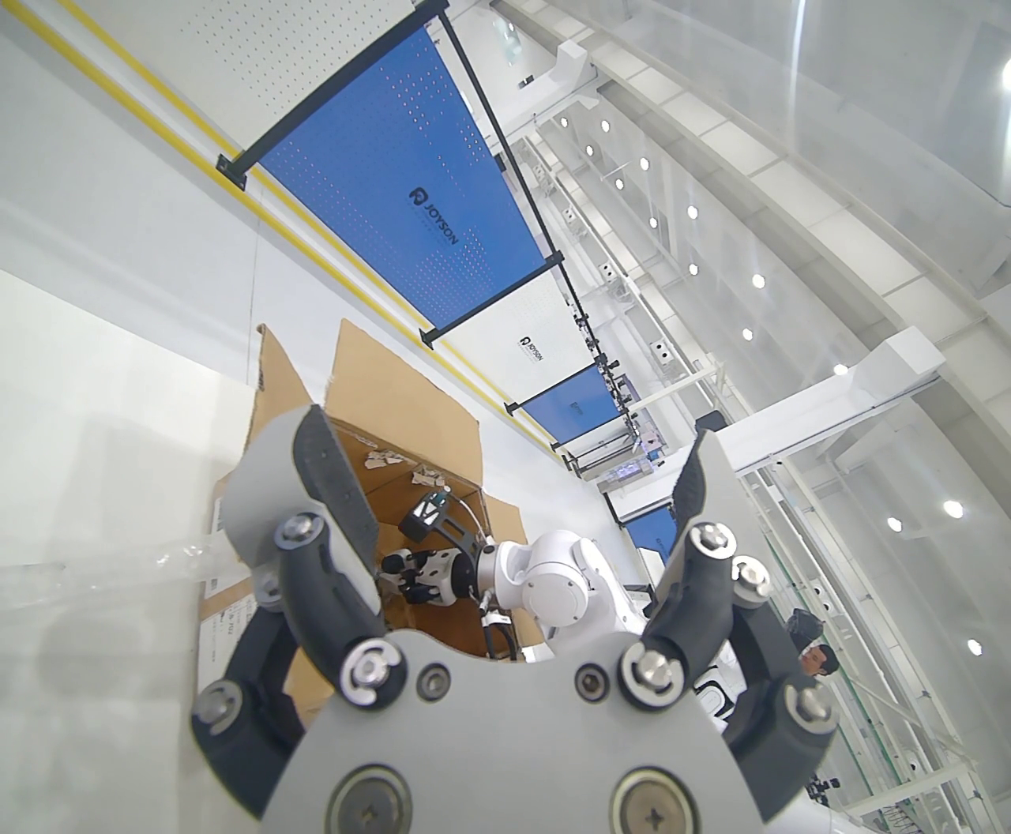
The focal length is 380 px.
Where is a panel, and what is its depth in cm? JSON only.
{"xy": [403, 197], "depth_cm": 195.3}
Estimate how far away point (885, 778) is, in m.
6.29
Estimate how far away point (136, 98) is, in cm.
125.8
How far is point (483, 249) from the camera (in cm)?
236.1
